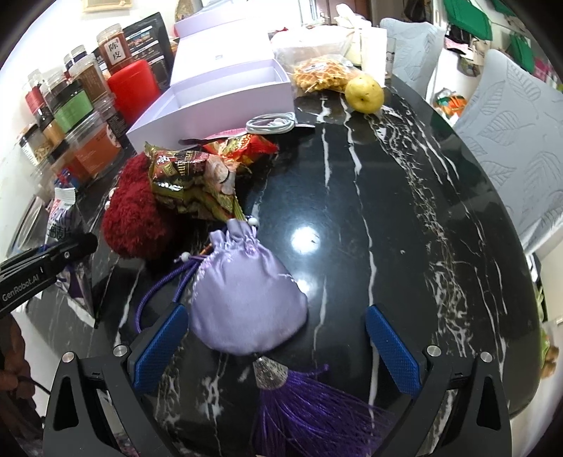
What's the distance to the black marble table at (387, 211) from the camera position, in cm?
Roughly 15.3 cm
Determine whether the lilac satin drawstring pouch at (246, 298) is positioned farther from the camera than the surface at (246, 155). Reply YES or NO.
NO
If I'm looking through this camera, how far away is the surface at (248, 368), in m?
Roughly 0.109 m
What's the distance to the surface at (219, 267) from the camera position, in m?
Roughly 0.109 m
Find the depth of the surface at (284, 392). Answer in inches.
Roughly 3.6 in
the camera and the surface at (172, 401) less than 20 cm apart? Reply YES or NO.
YES
